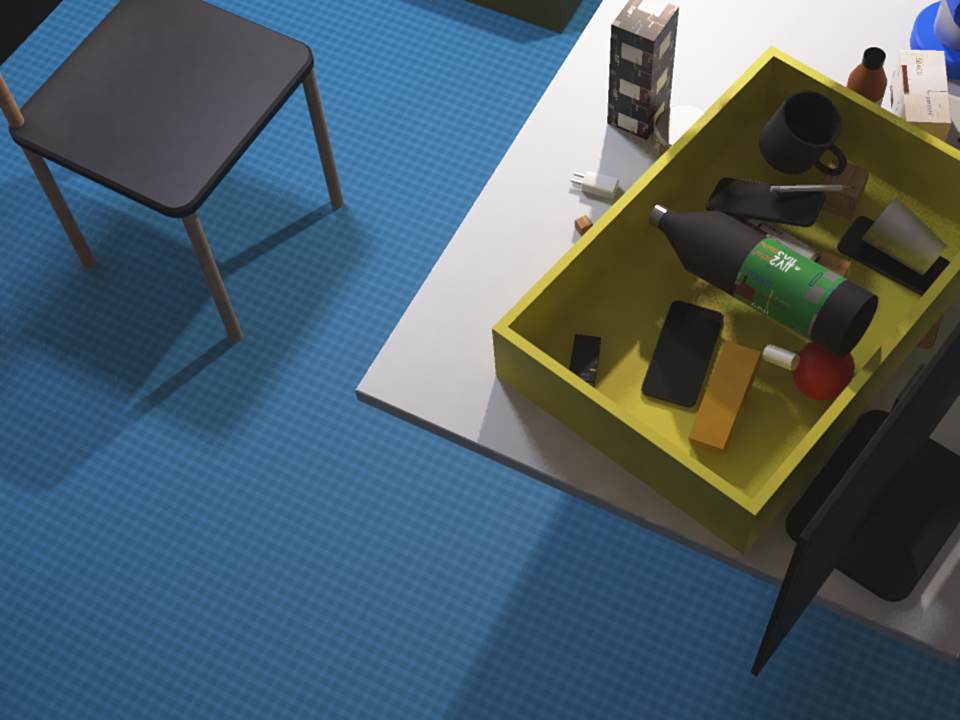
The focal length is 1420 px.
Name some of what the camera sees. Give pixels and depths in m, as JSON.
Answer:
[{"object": "cup", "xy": [905, 237], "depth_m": 1.869}, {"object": "block", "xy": [725, 398], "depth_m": 1.787}]

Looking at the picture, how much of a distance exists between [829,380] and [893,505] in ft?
0.563

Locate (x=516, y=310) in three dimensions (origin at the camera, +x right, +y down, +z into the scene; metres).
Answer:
(0.046, -0.062, 1.786)

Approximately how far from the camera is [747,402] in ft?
6.018

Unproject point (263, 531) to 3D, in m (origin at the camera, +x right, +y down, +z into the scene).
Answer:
(-0.406, 0.322, 2.657)

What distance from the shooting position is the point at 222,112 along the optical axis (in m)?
2.579

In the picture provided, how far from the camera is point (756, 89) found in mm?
2000

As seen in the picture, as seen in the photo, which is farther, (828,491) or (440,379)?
(440,379)

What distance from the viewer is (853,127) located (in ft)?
6.449

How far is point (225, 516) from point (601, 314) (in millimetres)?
1061

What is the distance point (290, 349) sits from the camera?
9.370 ft

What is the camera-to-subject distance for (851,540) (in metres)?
1.603

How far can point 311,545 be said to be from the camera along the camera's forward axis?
8.653 feet

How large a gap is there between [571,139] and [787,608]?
2.890 ft

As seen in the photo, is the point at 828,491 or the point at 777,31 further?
the point at 777,31

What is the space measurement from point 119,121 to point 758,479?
141.3 centimetres

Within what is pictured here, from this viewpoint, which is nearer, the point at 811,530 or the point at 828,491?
the point at 811,530

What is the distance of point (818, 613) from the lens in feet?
8.268
